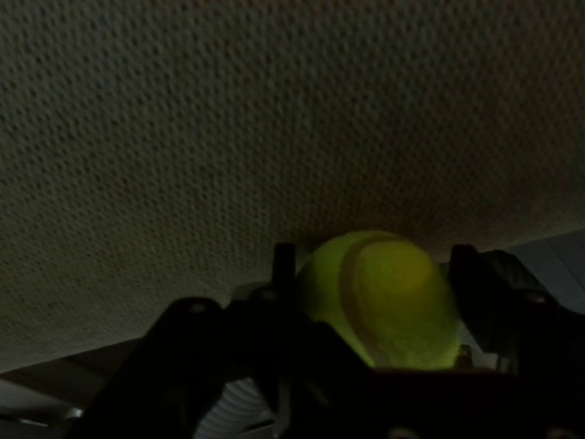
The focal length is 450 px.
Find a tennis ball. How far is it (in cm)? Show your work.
Location: (390, 299)
Endpoints: (321, 245), (456, 357)
Span in the image = sqrt((456 - 321)^2 + (357 - 245)^2) = 175 px
True span: about 5.8 cm
Depth = focal length * true span / span in the image = 450 * 5.8 / 175 = 14.9 cm
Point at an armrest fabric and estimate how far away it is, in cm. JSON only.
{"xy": [237, 153], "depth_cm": 13.8}
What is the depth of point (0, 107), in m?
0.13
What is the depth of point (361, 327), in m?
0.14
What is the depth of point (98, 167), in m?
0.14
